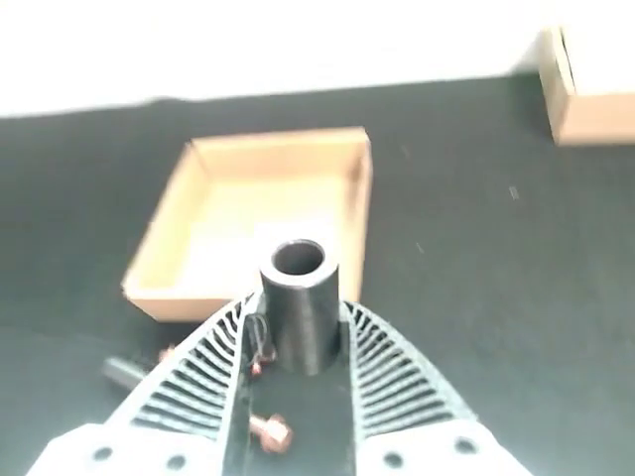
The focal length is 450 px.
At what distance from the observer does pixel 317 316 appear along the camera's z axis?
0.356 feet

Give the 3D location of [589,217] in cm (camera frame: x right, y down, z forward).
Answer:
(19.1, -1.5, 32.8)

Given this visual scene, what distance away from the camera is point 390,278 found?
1.077ft

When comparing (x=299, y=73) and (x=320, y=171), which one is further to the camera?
(x=299, y=73)

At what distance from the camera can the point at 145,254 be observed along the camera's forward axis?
1.079ft

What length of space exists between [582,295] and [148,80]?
48.1 centimetres

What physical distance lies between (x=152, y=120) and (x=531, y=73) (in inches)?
15.72

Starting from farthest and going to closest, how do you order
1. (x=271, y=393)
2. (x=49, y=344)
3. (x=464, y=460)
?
1. (x=49, y=344)
2. (x=271, y=393)
3. (x=464, y=460)

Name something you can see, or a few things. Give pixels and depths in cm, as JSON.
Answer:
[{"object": "black sleeve", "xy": [299, 297], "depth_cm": 10.2}]

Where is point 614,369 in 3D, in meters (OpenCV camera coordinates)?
(0.169, 0.077, 0.263)

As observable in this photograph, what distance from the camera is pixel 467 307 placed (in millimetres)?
303

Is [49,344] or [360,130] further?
[360,130]

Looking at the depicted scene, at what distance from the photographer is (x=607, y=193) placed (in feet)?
1.10

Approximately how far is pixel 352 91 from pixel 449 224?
0.20m

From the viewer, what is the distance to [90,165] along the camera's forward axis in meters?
0.48

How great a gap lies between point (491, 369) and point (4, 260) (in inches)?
16.81

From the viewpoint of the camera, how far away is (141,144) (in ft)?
1.58

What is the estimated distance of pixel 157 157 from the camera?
463 mm
